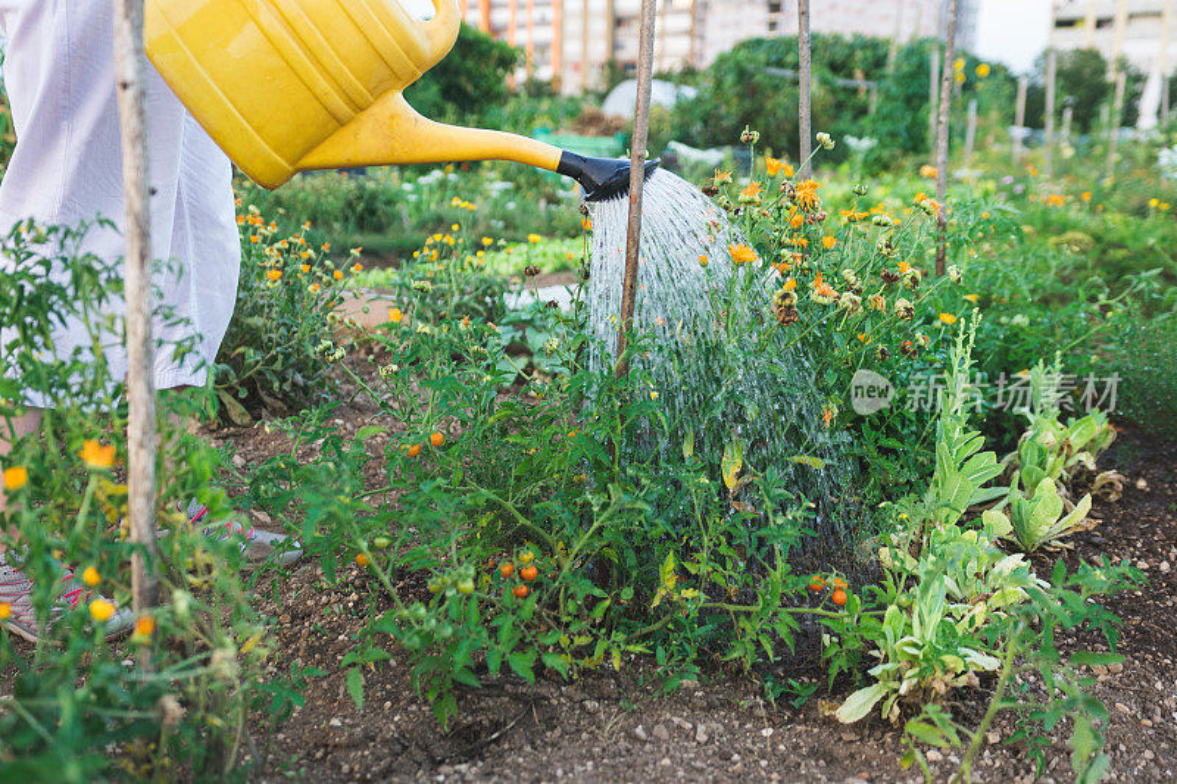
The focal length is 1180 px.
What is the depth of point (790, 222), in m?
1.603
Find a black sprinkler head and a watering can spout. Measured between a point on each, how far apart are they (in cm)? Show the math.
Black sprinkler head: pixel (601, 174), depth ≈ 143.3 cm
Watering can spout: pixel (455, 143), depth ≈ 142.4 cm
Difference in the image plane ≈ 18.0 cm
Depth difference = 143.3 - 142.4 = 0.9 cm
Distance = √(difference in the image plane² + depth difference²) = √(18.0² + 0.9²) = 18.0 cm
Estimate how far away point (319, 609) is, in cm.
153.6
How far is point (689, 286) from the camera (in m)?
1.539
